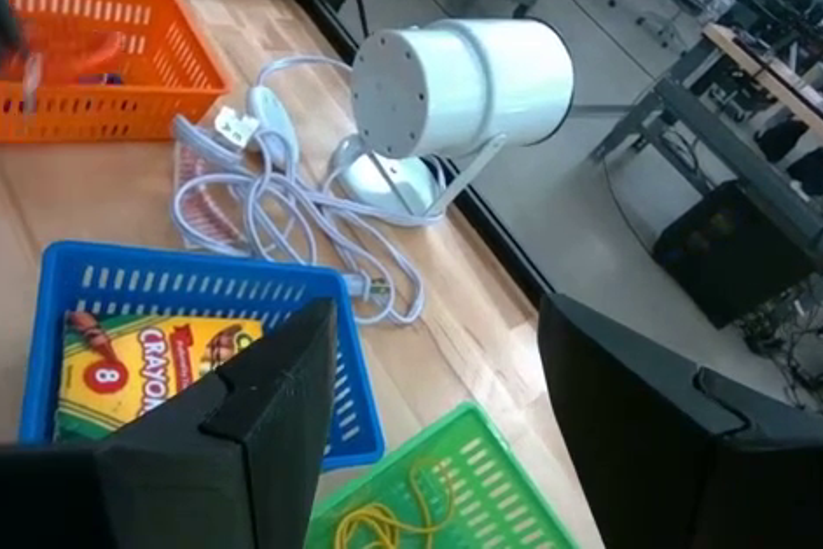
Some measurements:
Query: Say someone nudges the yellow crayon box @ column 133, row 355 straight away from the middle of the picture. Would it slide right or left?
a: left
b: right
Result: a
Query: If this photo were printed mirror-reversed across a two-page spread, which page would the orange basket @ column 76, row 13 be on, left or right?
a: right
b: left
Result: a
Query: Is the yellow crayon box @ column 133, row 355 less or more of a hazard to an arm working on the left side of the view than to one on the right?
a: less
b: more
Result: b
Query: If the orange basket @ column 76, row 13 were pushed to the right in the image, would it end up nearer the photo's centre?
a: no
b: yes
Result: b
